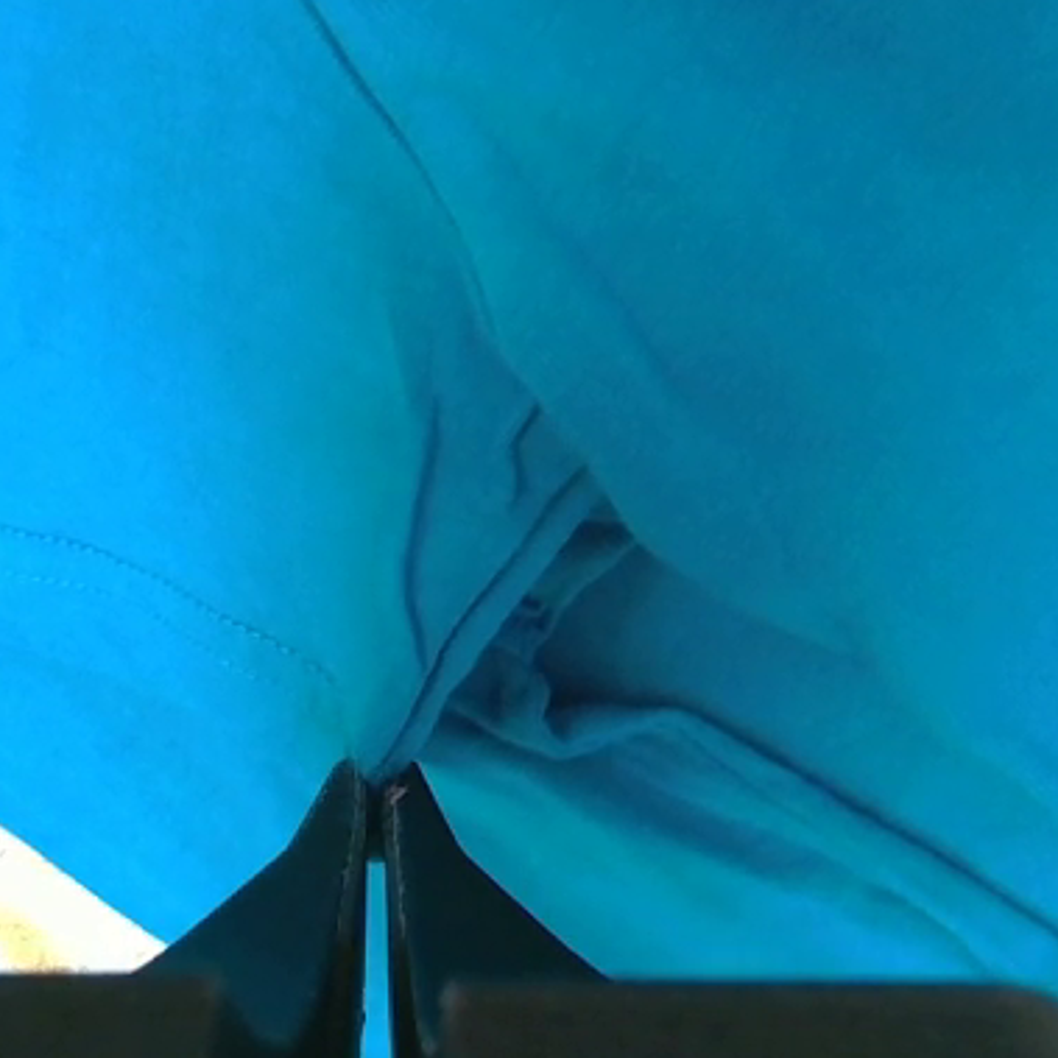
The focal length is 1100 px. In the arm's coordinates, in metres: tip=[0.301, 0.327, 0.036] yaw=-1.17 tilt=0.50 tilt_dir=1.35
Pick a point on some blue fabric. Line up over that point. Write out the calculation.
Blue fabric: at (707, 389)
Where the gripper would land: (414, 730)
Offset right in the image ≈ 0.033 m
Offset up in the image ≈ 0.058 m
Image right, in the arm's axes = (cos(yaw), sin(yaw)) = (cos(-1.17), sin(-1.17)) = (0.390, -0.921)
Image up, in the arm's axes = (-sin(yaw), cos(yaw)) = (0.921, 0.390)
Move = offset right × image right + offset up × image up = 0.033 × (0.390, -0.921) + 0.058 × (0.921, 0.390) = (0.066, -0.008) m
Goal = tip + move = (0.301, 0.327) + (0.066, -0.008) = (0.367, 0.319) m
Distance to move = √(0.066² + (-0.008)²) = 0.066 m
Already lined up (within 0.02 m)? 0.066 ≥ 0.02, so no
